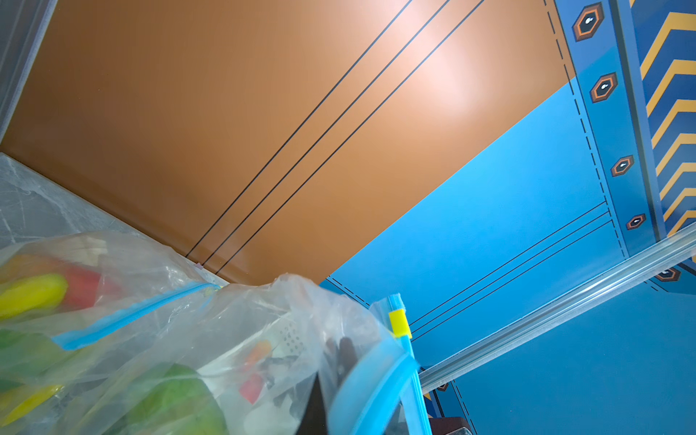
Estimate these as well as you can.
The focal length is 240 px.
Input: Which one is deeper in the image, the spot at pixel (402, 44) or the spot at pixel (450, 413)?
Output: The spot at pixel (450, 413).
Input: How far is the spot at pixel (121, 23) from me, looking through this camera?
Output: 33.6 centimetres.
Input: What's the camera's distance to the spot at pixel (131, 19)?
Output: 33.5 centimetres.
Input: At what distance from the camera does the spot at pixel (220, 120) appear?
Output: 41.3 centimetres.
